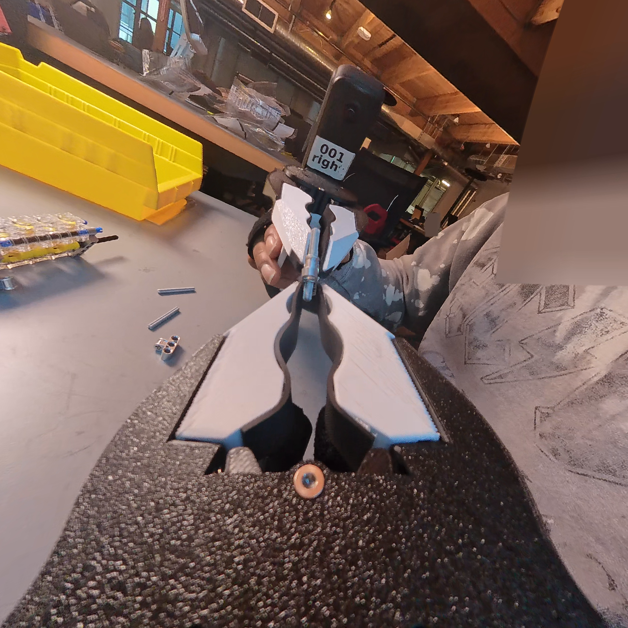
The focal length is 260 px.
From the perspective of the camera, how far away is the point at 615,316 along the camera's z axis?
0.19m

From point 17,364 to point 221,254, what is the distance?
10.90 inches

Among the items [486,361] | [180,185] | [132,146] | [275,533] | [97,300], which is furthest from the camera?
[180,185]

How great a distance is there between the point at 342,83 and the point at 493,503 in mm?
261

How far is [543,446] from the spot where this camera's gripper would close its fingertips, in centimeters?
20.9

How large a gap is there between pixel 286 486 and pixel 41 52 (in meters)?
0.79

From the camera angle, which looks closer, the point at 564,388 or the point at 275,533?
the point at 275,533

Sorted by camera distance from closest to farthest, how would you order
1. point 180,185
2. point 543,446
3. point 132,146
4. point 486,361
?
point 543,446 → point 486,361 → point 132,146 → point 180,185

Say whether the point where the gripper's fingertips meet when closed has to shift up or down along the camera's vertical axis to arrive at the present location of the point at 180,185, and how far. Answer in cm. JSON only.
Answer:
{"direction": "up", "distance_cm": 18.4}

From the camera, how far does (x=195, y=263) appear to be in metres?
0.35

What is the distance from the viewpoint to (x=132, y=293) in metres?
0.25

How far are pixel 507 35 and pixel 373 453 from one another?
4812mm

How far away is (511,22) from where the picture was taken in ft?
9.61

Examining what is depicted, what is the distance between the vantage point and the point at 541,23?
2.78 m

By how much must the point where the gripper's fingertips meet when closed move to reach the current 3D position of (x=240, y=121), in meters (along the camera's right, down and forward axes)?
(-0.170, -0.428, 0.453)

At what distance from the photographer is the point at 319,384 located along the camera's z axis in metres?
0.27

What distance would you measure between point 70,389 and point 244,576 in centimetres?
18.6

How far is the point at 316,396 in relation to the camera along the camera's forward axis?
0.845ft

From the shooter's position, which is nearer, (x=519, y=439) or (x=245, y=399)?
(x=245, y=399)

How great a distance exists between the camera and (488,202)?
0.37 meters

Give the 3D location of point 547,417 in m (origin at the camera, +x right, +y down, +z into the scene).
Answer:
(0.178, 0.079, 0.201)

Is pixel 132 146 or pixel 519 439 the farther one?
pixel 132 146

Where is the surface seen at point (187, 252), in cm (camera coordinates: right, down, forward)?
(-17.4, -8.4, 36.4)

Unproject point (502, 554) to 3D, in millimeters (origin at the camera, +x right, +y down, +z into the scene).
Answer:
(31, 39, 43)

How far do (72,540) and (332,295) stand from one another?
104 mm

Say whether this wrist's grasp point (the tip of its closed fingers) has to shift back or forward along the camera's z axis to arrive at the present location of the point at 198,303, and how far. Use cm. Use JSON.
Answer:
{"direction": "forward", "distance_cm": 13.5}

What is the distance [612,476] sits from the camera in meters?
0.16
